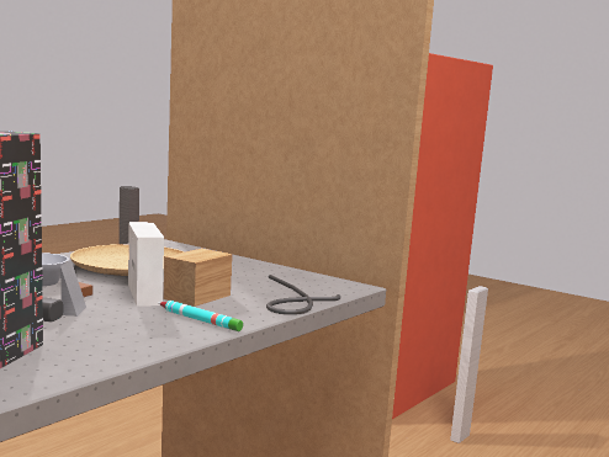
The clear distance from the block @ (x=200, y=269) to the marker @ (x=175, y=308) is 0.033 m.
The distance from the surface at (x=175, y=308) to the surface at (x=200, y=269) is 0.072 m.
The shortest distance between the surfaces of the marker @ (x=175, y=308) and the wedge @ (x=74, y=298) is 0.091 m.
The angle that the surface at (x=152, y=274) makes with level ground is 90 deg.
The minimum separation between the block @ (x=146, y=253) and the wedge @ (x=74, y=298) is 0.064 m.
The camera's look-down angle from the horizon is 9 deg.
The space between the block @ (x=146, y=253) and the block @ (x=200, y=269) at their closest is 0.005 m.
